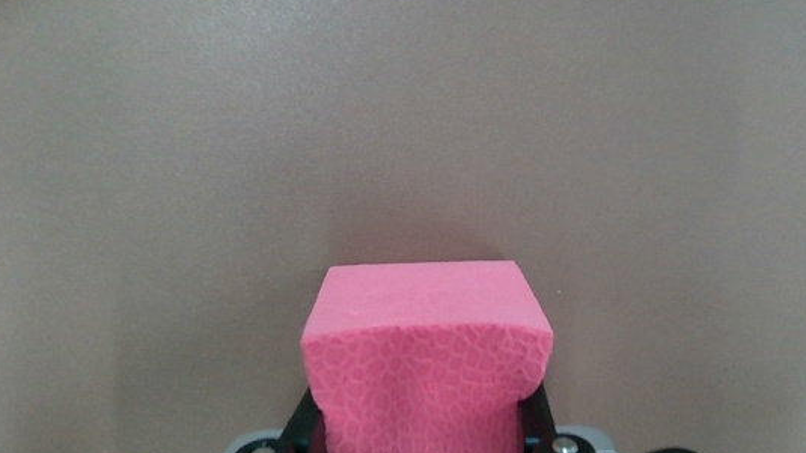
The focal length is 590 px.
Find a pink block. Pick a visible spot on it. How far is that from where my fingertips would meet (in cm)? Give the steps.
Where the fingertips would meet: at (427, 396), depth ≈ 16.4 cm
Pink block: at (424, 354), depth ≈ 13.1 cm
Forward = object depth − fingertip depth = 13.1 − 16.4 = -3.3 cm
Right of the fingertips ≈ 0.1 cm
Down from the fingertips ≈ -2.1 cm
Total distance = √(forward² + right² + down²) = √((-3.3)² + 0.1² + (-2.1)²) = 3.9 cm
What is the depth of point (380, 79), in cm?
18.1
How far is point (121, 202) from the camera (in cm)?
17.7
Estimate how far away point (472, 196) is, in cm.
18.8
